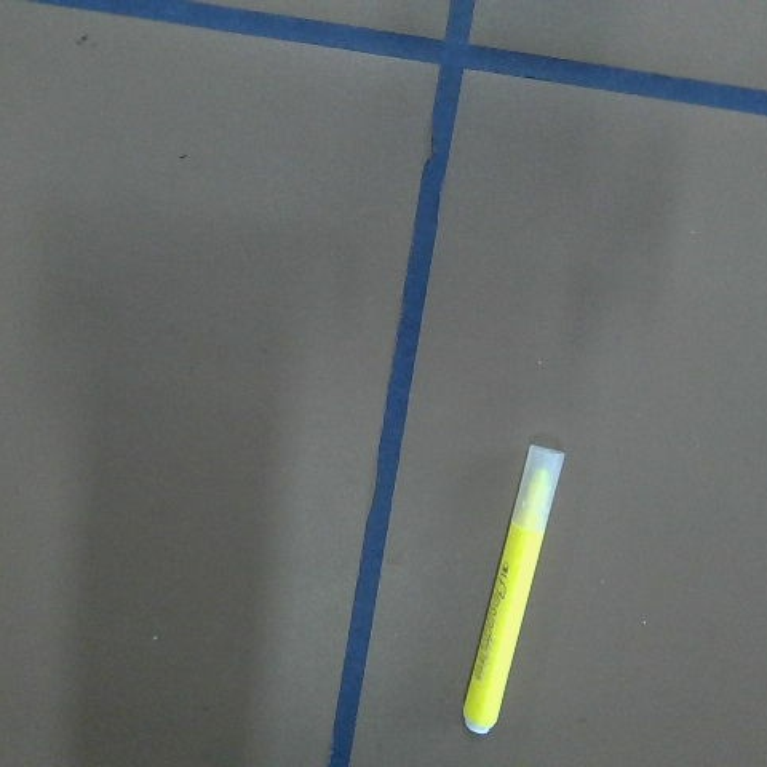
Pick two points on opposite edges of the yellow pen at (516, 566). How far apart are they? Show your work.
Real span: about 13.5 cm
Edge pixels: (475, 732), (547, 448)
Span in the image = sqrt((547 - 475)^2 + (732 - 448)^2) = 293 px
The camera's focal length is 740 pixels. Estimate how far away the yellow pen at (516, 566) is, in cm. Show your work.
Distance from the camera = focal length * real span / span in the image = 740 * 13.5 / 293 = 34.1 cm
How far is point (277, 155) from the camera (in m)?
0.320
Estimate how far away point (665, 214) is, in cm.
32.0
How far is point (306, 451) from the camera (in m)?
0.332
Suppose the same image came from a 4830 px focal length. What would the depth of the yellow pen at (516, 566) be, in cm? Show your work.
Distance from the camera = focal length * real span / span in the image = 4830 * 13.5 / 293 = 222.5 cm
